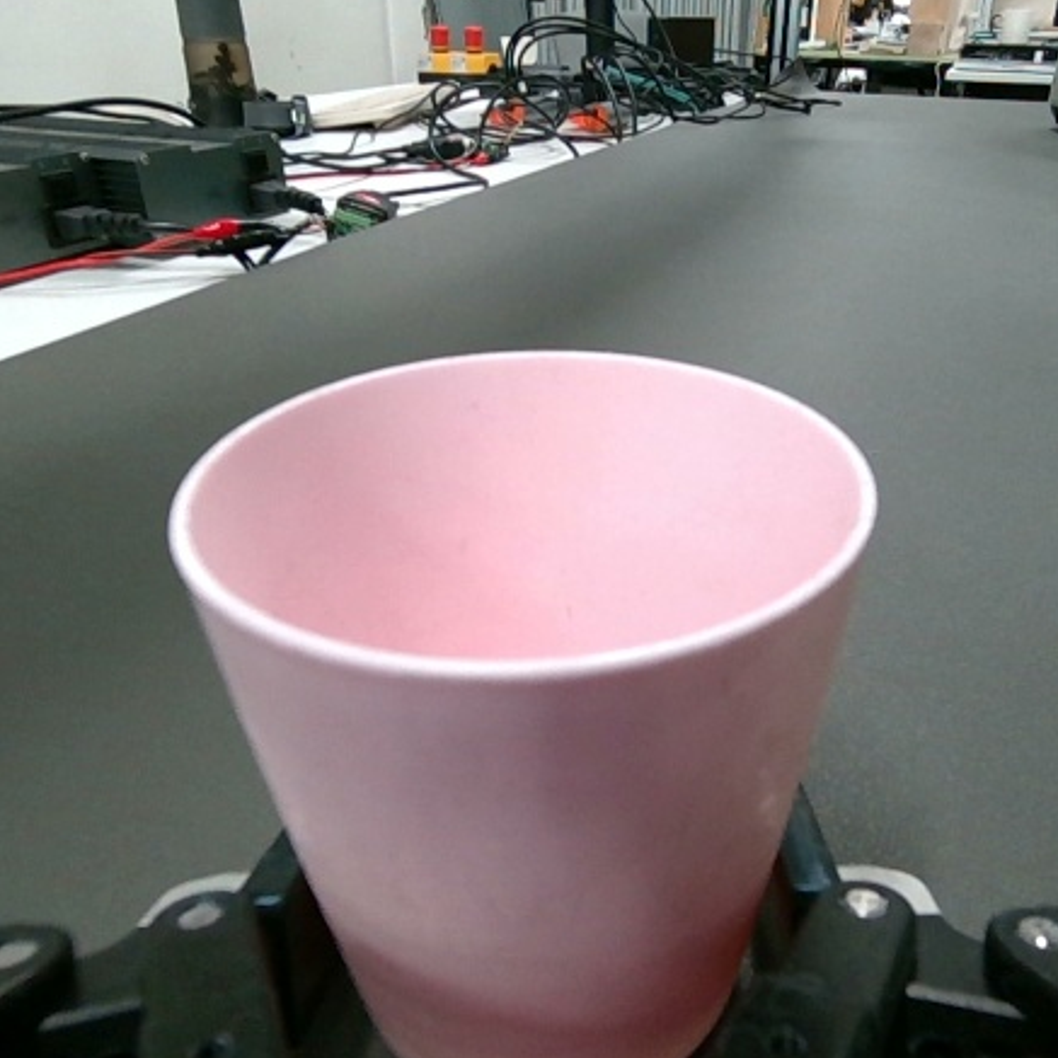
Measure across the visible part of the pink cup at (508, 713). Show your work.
Actual span ≈ 5.9 cm
Edges: (238, 713), (817, 713)
Span in pixels = 817 - 238 = 579 px
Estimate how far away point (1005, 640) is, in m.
0.21
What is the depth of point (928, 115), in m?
1.32
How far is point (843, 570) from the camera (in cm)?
9.1
